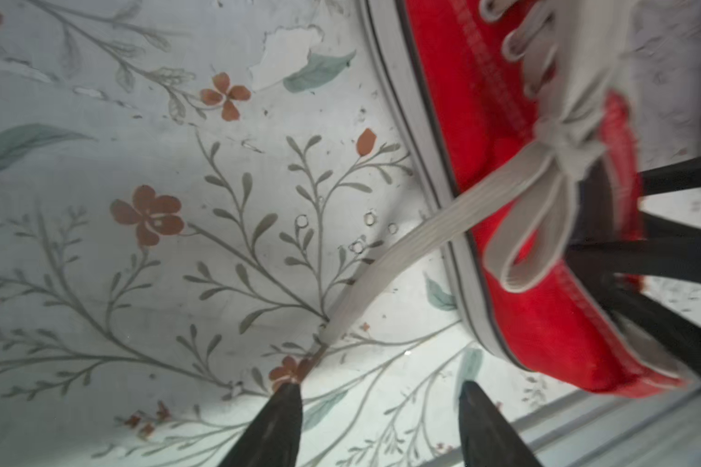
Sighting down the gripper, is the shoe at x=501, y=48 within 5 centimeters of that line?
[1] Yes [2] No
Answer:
2
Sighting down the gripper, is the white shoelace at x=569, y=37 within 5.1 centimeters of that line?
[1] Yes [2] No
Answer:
2
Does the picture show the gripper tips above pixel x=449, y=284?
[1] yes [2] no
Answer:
2
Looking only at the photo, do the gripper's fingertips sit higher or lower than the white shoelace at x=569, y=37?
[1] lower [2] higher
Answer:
1
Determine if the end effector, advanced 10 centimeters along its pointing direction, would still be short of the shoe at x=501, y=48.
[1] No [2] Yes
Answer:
1
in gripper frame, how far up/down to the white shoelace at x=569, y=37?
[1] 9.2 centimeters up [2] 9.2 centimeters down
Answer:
1
